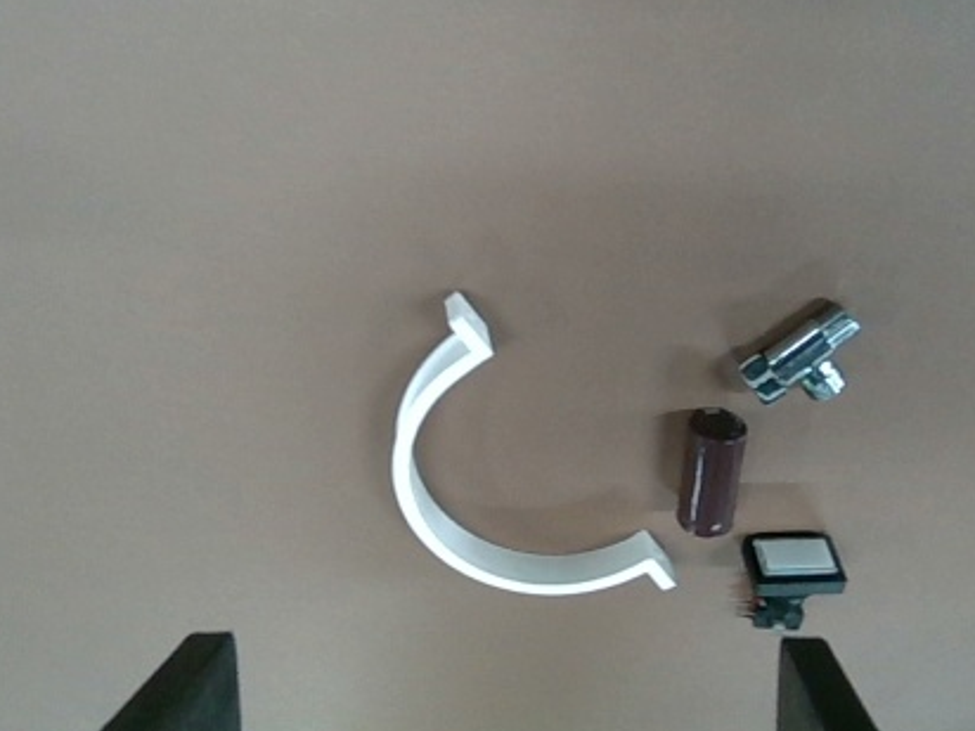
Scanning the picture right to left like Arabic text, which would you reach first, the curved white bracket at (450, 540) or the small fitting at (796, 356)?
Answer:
the small fitting
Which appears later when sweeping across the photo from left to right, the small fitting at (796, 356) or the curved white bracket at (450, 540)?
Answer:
the small fitting
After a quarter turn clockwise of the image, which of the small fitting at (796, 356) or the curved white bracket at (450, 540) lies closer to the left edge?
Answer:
the curved white bracket
